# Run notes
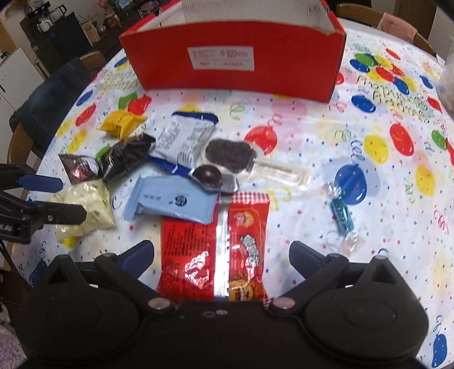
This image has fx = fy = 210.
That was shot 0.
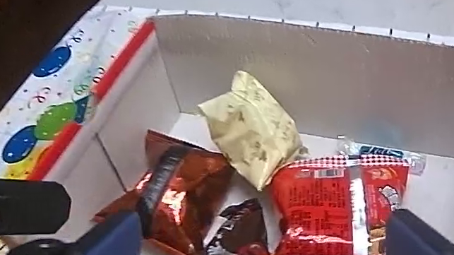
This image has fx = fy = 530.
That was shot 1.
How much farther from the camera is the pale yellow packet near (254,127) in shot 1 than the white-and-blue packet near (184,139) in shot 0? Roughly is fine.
149 mm
